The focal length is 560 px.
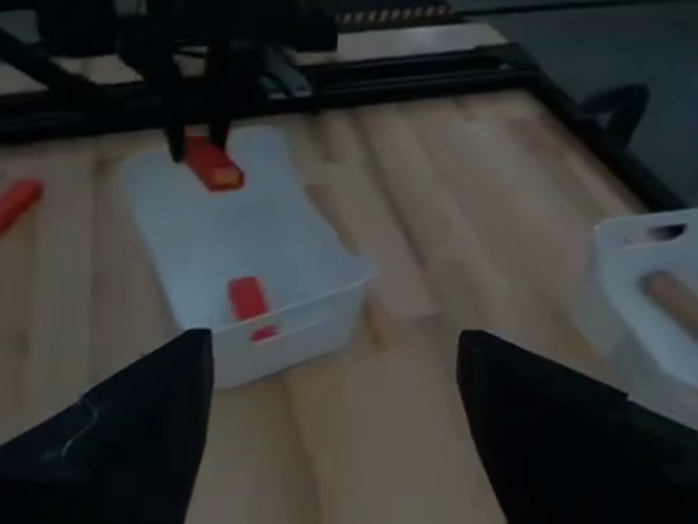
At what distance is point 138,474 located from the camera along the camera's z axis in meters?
0.07

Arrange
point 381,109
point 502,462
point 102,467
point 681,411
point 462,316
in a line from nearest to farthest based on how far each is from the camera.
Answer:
point 102,467 < point 502,462 < point 681,411 < point 462,316 < point 381,109

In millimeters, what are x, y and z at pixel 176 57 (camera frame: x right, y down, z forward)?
(-112, -133, 350)

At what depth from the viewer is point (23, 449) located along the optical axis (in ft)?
0.19

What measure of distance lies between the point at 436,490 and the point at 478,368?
11.58 inches

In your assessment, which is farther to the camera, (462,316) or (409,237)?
(409,237)

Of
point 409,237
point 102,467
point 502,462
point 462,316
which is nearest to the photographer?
point 102,467

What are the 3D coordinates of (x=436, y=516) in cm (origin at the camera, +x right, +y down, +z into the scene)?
(5.3, 15.7, 35.3)

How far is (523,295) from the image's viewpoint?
48.6cm

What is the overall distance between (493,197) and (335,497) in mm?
339

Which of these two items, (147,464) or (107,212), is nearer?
(147,464)

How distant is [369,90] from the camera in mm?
663

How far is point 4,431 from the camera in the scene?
13.83 inches

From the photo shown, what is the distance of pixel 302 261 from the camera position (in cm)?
47.7

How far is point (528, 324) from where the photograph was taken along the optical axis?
465mm

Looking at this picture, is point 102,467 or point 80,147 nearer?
point 102,467

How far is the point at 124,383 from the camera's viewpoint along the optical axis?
0.249 feet

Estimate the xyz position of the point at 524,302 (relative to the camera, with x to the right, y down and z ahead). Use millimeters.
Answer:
(143, 33, 480)

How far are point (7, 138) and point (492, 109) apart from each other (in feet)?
1.80

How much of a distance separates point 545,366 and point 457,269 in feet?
1.35

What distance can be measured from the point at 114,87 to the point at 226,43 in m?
0.34

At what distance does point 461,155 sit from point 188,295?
1.091ft

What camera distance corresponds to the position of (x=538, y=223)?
0.55m
